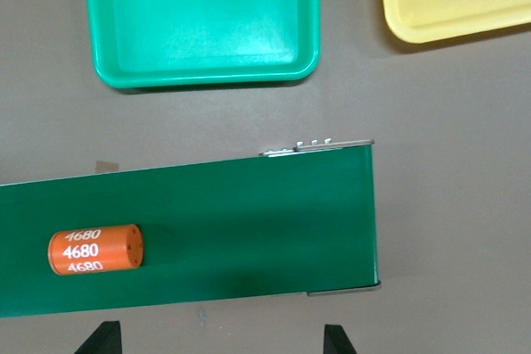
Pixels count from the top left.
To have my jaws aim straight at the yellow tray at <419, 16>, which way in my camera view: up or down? up
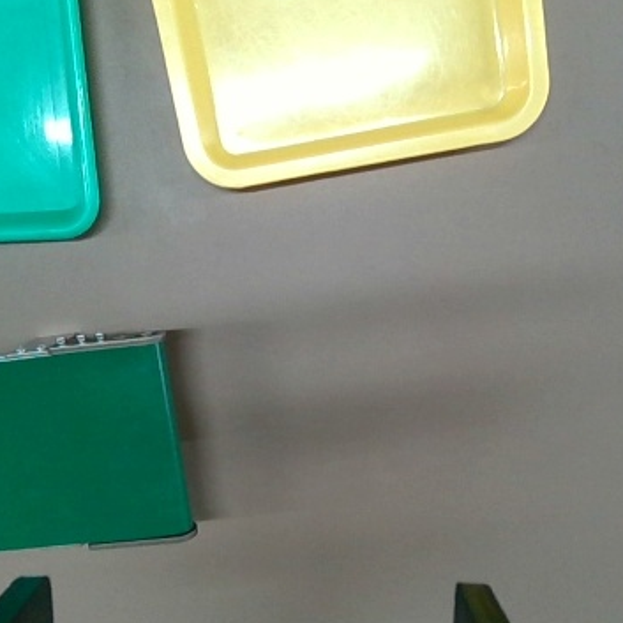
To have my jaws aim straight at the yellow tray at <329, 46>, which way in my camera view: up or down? up
